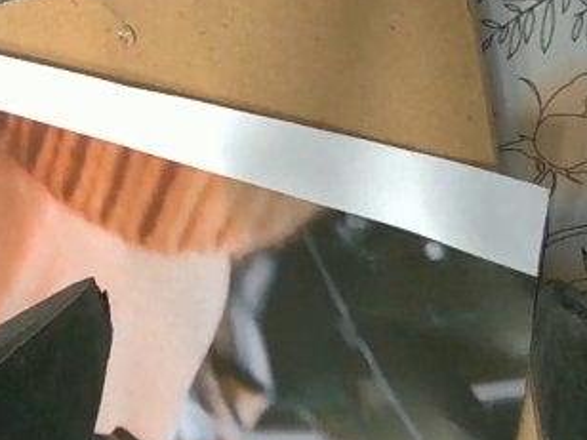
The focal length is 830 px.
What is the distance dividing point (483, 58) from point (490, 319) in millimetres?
49

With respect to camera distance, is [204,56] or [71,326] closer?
[71,326]

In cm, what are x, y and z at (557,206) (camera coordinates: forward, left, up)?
(14.4, -4.7, 0.2)

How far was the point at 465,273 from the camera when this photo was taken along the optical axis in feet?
0.510

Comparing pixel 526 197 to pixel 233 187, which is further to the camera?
pixel 233 187

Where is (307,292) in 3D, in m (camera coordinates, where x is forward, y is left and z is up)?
(0.182, -0.003, -0.016)

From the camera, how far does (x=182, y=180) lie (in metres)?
0.193

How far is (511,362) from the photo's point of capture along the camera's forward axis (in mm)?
156

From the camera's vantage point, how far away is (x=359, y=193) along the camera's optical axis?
164mm

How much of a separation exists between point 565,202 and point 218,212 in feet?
0.263

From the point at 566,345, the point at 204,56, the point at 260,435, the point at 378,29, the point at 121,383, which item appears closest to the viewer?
the point at 566,345

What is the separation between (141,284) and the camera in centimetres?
21.6

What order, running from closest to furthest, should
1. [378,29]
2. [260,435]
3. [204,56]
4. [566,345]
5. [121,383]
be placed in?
[566,345]
[378,29]
[204,56]
[260,435]
[121,383]

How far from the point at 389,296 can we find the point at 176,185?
0.059 metres

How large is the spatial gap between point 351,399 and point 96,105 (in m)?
0.093

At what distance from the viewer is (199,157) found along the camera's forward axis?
188 mm

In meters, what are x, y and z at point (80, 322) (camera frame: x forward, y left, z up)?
(0.134, 0.034, -0.016)

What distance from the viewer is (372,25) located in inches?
5.90

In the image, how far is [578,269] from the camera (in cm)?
14.6

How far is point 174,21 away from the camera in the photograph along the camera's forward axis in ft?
0.587

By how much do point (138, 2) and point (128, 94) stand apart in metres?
0.022

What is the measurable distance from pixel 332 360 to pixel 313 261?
2.4 centimetres

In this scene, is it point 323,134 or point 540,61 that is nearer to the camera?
point 540,61
